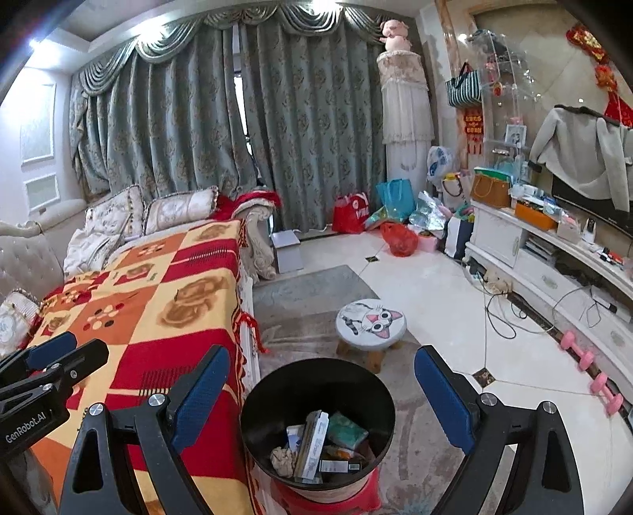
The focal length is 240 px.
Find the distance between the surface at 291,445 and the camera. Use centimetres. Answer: 35.1 centimetres
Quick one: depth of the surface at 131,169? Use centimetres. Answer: 150.3 centimetres
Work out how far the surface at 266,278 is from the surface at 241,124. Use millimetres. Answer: 1299 millimetres
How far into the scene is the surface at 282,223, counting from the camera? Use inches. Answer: 88.2 inches
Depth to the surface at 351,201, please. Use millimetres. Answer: 2047 millimetres
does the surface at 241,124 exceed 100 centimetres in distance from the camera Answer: yep
